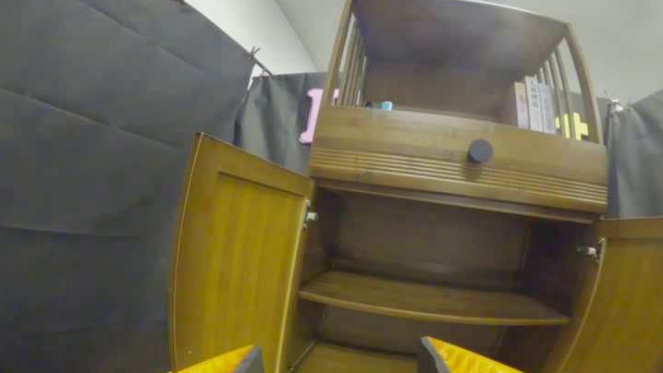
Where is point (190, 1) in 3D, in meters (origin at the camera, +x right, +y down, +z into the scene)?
(-0.696, -1.051, 1.065)

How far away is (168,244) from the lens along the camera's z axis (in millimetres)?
1060

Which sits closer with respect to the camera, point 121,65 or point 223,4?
point 121,65

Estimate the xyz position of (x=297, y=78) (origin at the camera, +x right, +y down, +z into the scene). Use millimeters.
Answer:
(-185, -666, 1506)

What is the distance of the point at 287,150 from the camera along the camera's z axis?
134.7cm

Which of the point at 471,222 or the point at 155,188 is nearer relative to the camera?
the point at 471,222

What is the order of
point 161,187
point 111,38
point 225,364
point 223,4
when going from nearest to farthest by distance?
point 225,364 → point 111,38 → point 161,187 → point 223,4

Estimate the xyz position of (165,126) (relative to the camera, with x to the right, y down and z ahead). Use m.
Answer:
(-0.678, -0.288, 1.059)

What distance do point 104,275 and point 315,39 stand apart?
255.6 centimetres

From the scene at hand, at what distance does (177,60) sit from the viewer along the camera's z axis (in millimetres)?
1061

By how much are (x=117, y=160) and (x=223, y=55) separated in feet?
2.811

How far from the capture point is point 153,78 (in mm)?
959

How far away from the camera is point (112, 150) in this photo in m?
0.830

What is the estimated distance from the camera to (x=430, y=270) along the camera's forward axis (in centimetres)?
72.8

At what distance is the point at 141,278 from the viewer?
918 millimetres

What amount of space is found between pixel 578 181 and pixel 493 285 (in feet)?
1.498

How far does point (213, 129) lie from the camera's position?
4.358 ft

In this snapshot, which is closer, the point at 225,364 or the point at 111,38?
the point at 225,364

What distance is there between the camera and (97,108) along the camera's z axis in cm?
74.8

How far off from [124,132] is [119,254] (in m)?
0.503

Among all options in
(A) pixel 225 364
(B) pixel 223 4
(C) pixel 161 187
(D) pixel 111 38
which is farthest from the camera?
(B) pixel 223 4

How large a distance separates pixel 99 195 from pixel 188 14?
0.996 meters

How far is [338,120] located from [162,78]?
967mm
